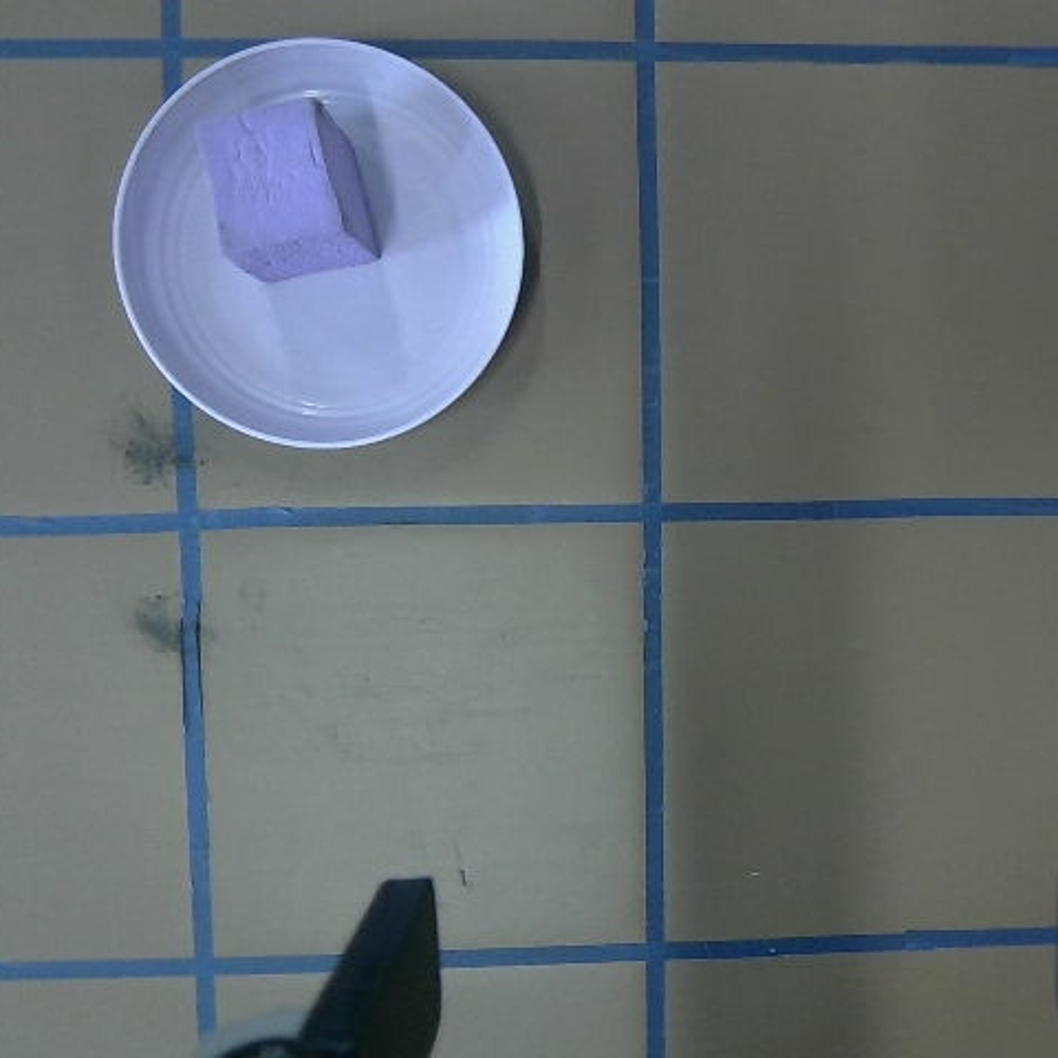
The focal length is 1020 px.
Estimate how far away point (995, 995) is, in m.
0.565
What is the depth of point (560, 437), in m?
0.538
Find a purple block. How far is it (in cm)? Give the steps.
Position in the image: (285, 177)
Edge pixels: (267, 105), (306, 271)
Span in the image = √((306 − 267)² + (271 − 105)²) = 171 px
True span ≈ 7.6 cm
Depth = focal length × true span / span in the image = 1020 × 7.6 / 171 = 45.3 cm
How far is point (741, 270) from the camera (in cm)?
53.8
